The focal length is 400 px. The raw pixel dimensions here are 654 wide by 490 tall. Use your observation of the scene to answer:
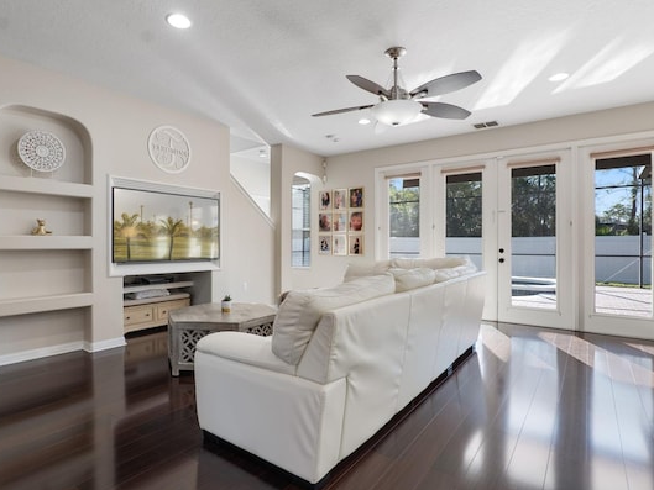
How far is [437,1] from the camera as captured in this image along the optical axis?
8.70ft

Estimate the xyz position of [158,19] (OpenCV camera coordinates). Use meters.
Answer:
(-1.20, -1.61, 2.73)

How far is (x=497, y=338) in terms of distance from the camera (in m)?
4.61

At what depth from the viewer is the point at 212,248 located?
16.8 feet

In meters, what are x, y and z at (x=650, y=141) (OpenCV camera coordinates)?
(3.63, -1.17, 4.72)

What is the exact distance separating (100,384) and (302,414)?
2087mm

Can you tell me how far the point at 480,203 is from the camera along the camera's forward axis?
5.74 meters

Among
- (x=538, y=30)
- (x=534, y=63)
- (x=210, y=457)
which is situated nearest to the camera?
(x=210, y=457)

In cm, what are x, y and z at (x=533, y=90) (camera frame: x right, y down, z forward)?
(212, -160, 424)

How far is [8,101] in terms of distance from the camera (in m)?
3.23

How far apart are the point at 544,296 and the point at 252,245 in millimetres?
4003

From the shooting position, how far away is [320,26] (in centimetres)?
289

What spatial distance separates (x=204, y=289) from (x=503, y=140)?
4521mm

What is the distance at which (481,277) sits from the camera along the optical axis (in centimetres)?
396

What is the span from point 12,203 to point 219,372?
9.64 feet

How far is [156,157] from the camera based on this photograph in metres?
4.45

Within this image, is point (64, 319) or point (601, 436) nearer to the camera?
point (601, 436)

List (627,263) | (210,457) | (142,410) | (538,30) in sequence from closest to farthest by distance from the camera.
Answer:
1. (210,457)
2. (142,410)
3. (538,30)
4. (627,263)

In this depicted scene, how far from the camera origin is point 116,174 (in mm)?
4051

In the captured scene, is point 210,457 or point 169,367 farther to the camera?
point 169,367

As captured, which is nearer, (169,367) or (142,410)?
(142,410)

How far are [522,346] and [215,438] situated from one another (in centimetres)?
340

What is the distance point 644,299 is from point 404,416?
12.6 ft
